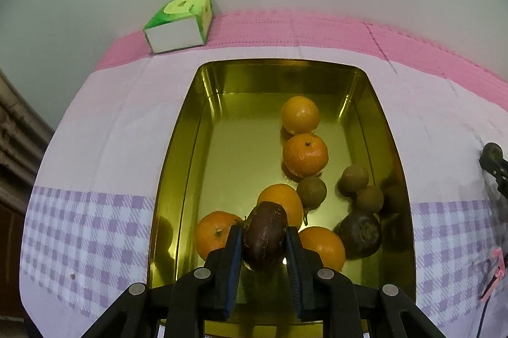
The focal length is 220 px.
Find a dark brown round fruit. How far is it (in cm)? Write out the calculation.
Location: (311, 189)
Edges: (306, 177), (318, 206)
Size in pixels = sqrt((318 - 306)^2 + (206 - 177)^2) = 31 px
Actual size ≈ 2.5 cm
Depth = focal length * actual size / size in pixels = 220 * 2.5 / 31 = 17.7 cm
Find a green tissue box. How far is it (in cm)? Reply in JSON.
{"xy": [182, 24], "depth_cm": 25.7}
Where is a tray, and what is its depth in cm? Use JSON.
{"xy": [223, 156], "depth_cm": 20.1}
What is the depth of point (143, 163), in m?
0.200
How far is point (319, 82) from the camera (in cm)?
21.7
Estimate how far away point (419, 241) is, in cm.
15.9
